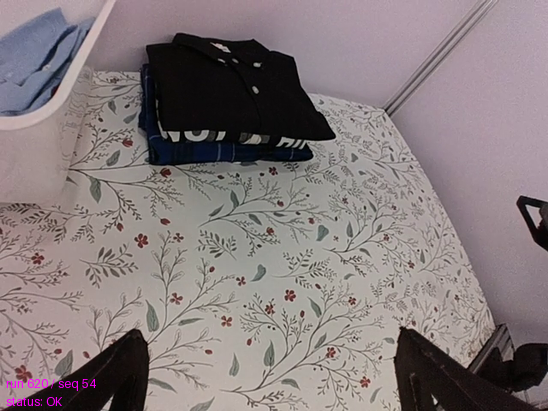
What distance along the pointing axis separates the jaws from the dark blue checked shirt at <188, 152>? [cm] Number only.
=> 31.2
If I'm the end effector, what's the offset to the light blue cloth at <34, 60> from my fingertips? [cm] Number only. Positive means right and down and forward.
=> -30.9, -14.0, 25.2
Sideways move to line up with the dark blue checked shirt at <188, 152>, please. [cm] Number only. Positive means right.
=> -11.4
